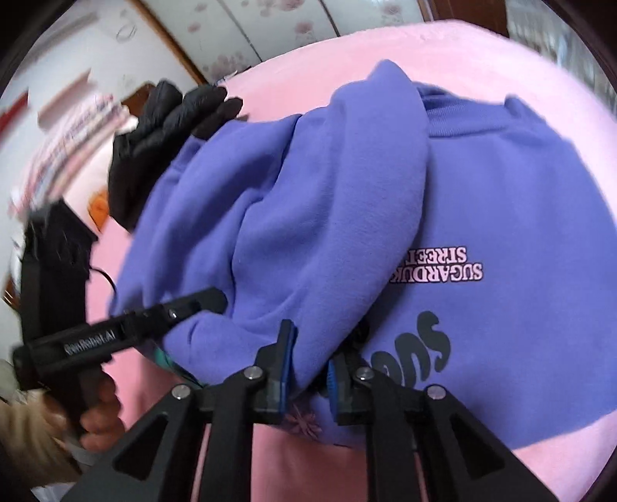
Which of the lettering at (435,266) and point (262,421) is at the front, depth-wise?
=> Point (262,421) is the nearer one.
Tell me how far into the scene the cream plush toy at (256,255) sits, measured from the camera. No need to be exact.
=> This photo doesn't show any cream plush toy.
